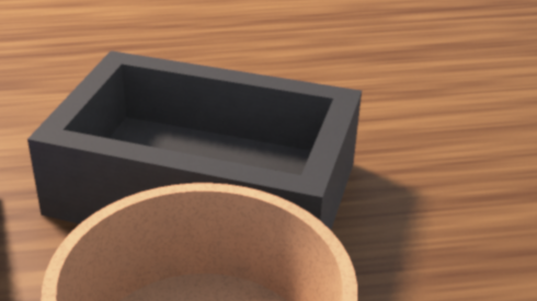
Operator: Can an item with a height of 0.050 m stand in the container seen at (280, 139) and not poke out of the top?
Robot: no
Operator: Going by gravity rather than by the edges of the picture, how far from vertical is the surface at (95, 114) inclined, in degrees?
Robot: ~0 degrees
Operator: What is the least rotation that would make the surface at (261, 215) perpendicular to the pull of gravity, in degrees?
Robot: ~84 degrees
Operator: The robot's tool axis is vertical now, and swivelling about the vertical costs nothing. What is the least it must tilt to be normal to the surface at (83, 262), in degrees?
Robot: ~84 degrees
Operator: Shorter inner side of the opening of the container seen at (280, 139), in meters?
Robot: ~0.048 m
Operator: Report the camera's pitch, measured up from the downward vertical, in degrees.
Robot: ~55 degrees
